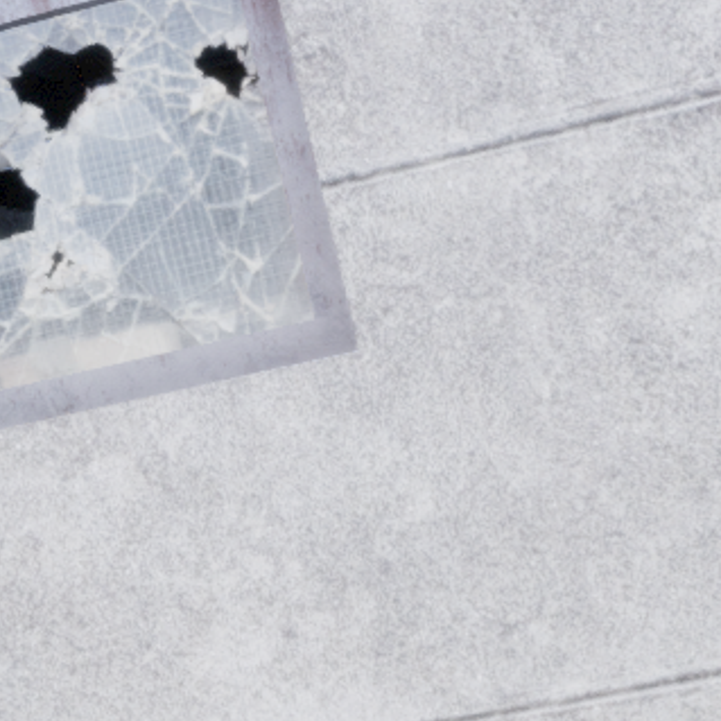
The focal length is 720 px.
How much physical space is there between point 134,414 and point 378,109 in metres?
0.96

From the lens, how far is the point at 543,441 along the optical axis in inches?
68.2

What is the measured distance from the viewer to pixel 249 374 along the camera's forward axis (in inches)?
73.9

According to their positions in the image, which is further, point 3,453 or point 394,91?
point 3,453

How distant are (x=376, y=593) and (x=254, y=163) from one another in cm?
1373

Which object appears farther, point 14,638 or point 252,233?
point 252,233

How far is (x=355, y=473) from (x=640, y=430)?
27.6 inches

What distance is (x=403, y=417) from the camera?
1.77 m

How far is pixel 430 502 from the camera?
1786 millimetres

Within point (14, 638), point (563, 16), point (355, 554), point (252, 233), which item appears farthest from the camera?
point (252, 233)

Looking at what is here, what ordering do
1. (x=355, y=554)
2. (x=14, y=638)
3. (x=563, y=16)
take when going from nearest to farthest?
(x=563, y=16) < (x=355, y=554) < (x=14, y=638)

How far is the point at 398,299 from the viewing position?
5.73ft

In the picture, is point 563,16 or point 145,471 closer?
point 563,16

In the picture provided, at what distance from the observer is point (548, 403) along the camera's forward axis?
1.72m

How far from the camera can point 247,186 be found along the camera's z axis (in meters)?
16.0

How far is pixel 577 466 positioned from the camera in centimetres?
173

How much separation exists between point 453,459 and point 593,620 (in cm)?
52

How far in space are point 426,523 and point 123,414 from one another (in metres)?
0.80

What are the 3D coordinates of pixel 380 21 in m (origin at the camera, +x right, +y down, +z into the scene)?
(0.05, -0.80, 1.69)

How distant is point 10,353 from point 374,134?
11.6 metres

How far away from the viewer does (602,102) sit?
5.37ft

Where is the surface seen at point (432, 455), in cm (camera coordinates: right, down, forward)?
(18, 23, 177)

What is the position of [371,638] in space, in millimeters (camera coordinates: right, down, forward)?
(36, 695, 1839)
